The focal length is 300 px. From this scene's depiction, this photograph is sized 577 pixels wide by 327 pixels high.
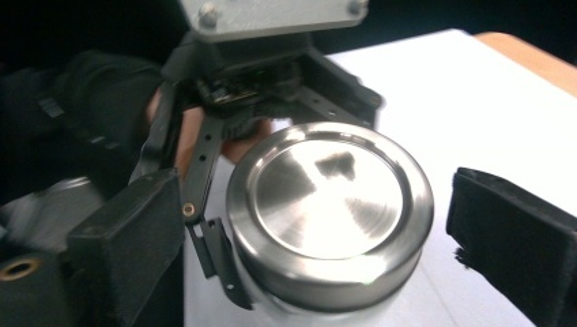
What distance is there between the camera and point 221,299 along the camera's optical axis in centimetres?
24.6

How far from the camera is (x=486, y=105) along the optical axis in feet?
1.265

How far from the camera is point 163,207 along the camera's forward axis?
77 mm

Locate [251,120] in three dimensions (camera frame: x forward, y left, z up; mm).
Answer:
(152, 19, 22)

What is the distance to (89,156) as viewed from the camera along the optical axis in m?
0.304

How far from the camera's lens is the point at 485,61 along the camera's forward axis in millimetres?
458

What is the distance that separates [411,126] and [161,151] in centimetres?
32.6

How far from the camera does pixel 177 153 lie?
14.8 centimetres

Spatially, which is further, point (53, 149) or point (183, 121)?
point (53, 149)

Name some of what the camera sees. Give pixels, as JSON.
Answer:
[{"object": "steel lid", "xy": [330, 210]}]

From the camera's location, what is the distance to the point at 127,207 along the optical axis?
0.212 feet

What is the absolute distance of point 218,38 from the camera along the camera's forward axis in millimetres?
93

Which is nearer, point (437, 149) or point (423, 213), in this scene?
point (423, 213)

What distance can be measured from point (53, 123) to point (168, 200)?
270 mm

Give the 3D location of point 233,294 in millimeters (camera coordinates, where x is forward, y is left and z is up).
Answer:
(119, 22, -53)

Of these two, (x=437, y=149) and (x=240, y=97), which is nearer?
(x=240, y=97)

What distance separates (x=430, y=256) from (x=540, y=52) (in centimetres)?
47.7

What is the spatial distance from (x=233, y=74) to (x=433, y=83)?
38.7 centimetres
